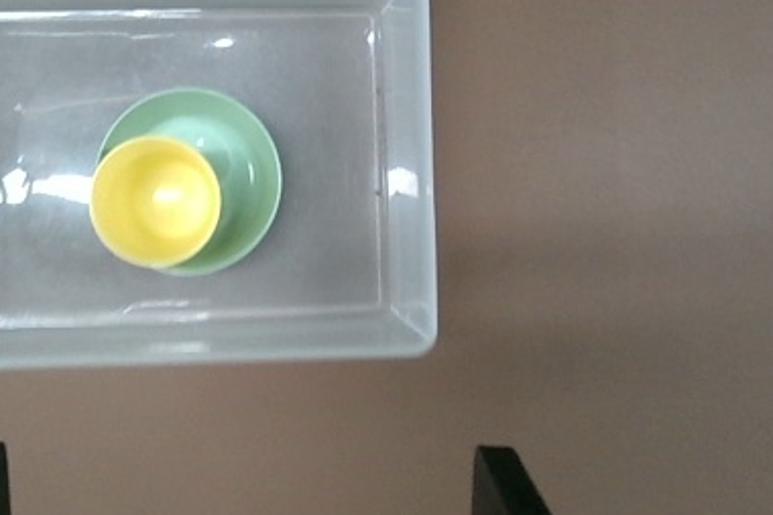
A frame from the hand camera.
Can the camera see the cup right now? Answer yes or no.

yes

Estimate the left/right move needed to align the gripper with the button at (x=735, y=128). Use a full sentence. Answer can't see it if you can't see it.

can't see it

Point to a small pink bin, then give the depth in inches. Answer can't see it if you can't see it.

can't see it

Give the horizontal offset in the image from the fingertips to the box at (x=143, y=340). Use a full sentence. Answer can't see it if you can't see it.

The arm's lateral step to align the jaws with the box at (x=143, y=340) is 3.3 inches to the left.

